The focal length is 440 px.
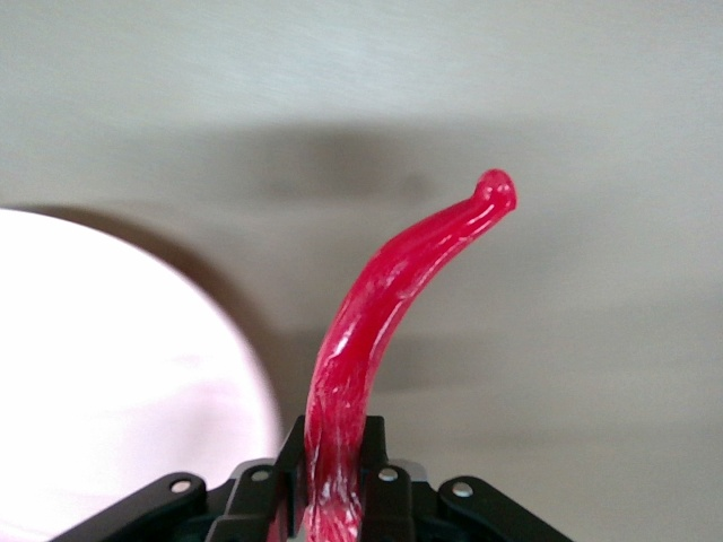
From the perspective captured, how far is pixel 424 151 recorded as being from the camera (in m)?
0.182

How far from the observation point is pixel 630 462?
24.6cm

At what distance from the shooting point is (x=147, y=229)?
0.186m

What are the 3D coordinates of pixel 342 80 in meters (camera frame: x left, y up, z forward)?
(0.009, 0.077, 0.171)

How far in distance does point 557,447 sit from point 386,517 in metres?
0.184

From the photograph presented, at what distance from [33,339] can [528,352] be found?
9.16 inches

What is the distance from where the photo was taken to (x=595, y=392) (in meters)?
0.228

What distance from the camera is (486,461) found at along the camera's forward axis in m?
0.240

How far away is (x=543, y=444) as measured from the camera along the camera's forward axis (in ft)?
0.781

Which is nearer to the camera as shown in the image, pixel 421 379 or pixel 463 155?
pixel 463 155

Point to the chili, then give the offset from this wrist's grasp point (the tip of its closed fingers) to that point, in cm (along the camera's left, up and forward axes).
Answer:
(384, 328), offset (-1.6, 4.7, -3.6)

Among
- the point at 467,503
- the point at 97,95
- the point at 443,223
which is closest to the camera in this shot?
the point at 467,503

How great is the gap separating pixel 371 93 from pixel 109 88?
10.1 centimetres

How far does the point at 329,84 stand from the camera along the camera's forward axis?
171 millimetres

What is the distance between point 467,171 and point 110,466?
22.7cm

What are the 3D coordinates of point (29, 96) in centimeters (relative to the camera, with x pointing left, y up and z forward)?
(12.8, 6.9, 16.6)

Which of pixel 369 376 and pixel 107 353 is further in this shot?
pixel 107 353

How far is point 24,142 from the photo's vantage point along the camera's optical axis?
17.1 cm
